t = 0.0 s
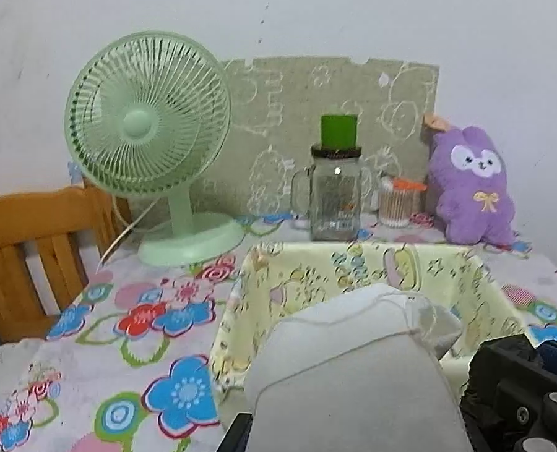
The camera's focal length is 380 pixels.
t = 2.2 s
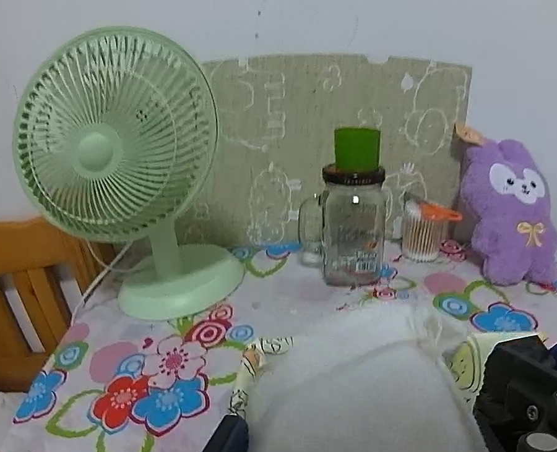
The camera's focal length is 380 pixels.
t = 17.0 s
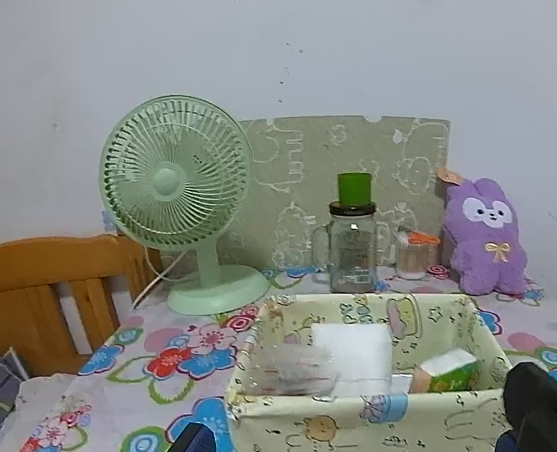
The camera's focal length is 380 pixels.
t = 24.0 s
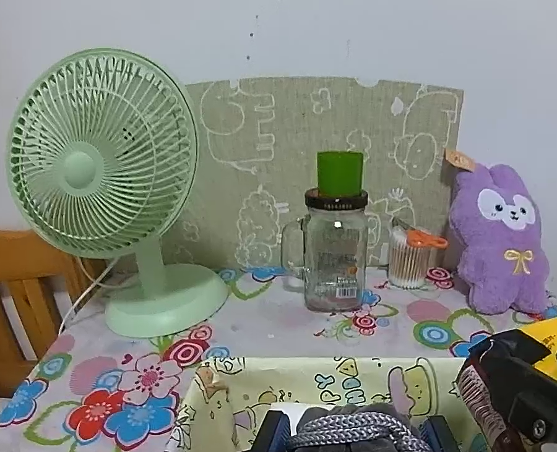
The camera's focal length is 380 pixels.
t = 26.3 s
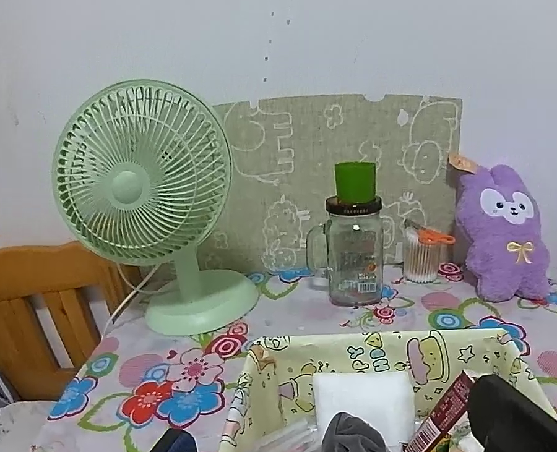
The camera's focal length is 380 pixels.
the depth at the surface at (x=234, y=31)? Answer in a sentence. The z-distance from the camera to the surface at (x=234, y=31) is 546 mm.
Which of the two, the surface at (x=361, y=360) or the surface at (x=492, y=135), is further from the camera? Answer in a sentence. Of the surface at (x=361, y=360) and the surface at (x=492, y=135), the one sitting further away is the surface at (x=492, y=135).
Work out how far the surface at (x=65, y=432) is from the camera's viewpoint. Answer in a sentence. The distance from the camera to the surface at (x=65, y=432) comes out to 322 mm.
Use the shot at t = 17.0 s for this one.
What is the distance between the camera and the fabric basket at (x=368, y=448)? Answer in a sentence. Seen from the camera, the fabric basket at (x=368, y=448) lies at a depth of 209 mm.
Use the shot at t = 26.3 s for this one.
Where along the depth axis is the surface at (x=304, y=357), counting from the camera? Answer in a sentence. From the lens, the surface at (x=304, y=357) is about 268 mm away.
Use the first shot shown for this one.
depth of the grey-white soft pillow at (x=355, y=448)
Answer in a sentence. The grey-white soft pillow at (x=355, y=448) has a depth from the camera of 71 mm.
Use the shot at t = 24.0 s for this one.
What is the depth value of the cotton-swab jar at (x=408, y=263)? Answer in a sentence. Measured from the camera, the cotton-swab jar at (x=408, y=263) is 489 mm away.
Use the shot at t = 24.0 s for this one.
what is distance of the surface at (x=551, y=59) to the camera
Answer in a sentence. The estimated depth of the surface at (x=551, y=59) from the camera is 451 mm.
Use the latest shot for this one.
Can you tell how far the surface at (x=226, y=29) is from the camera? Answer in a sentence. The surface at (x=226, y=29) has a depth from the camera of 546 mm.
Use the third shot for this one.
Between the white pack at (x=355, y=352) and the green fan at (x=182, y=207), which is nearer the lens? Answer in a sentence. The nearer to the camera, of the green fan at (x=182, y=207) and the white pack at (x=355, y=352), is the white pack.
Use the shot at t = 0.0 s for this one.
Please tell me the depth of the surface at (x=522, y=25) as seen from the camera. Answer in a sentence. From where the picture was taken, the surface at (x=522, y=25) is about 543 mm away.
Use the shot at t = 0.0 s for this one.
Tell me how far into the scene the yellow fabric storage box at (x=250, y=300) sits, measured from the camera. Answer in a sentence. The camera depth at the yellow fabric storage box at (x=250, y=300) is 282 mm.
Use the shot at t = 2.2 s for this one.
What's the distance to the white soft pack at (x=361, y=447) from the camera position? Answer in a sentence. The distance between the lens and the white soft pack at (x=361, y=447) is 76 mm.
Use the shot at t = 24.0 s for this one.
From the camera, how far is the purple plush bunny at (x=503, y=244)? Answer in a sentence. The purple plush bunny at (x=503, y=244) appears at a camera distance of 421 mm.
